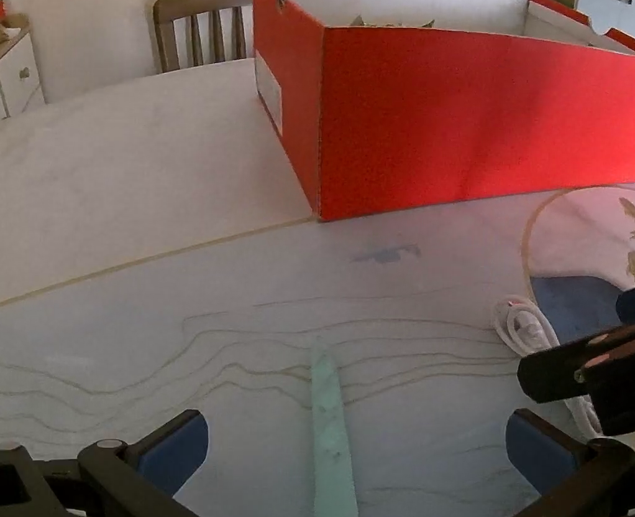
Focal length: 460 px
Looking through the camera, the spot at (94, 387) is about 6.9 in away.
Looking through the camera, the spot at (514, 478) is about 5.7 in away.
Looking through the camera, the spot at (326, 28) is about 7.2 in away.
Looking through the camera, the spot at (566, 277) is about 8.9 in away.
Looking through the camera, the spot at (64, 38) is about 34.5 in away.
